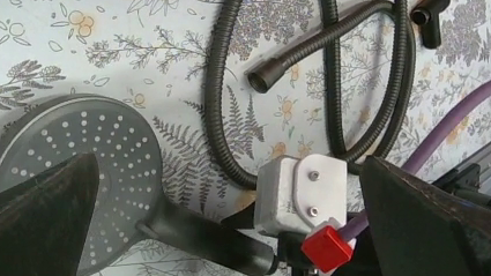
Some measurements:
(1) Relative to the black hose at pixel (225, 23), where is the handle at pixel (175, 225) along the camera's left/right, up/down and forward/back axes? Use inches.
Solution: 1.5 in left, then 6.0 in down, then 0.7 in back
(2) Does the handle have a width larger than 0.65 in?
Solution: Yes
